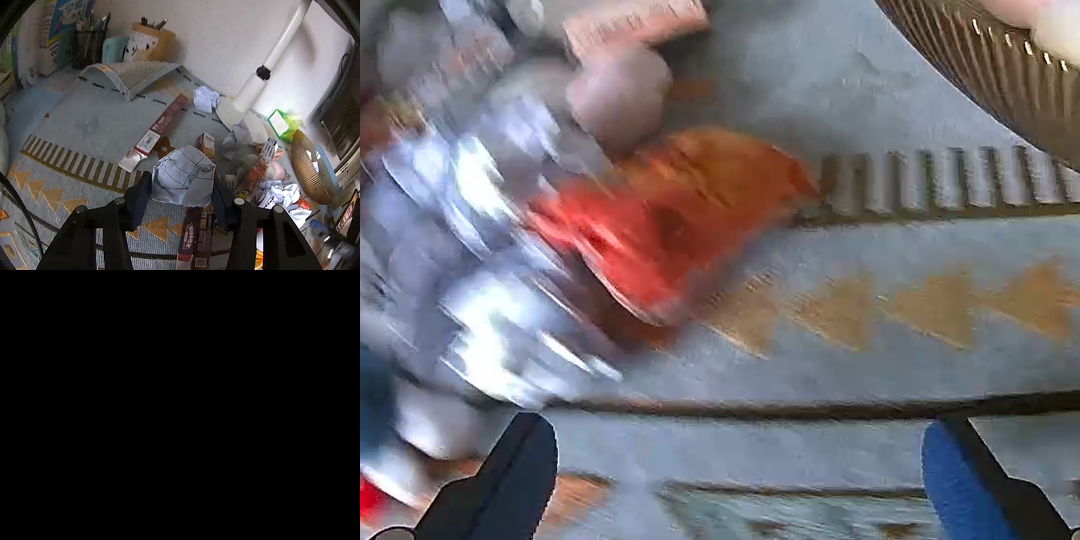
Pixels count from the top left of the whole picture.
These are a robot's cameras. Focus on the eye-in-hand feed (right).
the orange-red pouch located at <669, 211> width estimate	38 mm.
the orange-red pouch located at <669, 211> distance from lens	139 mm.
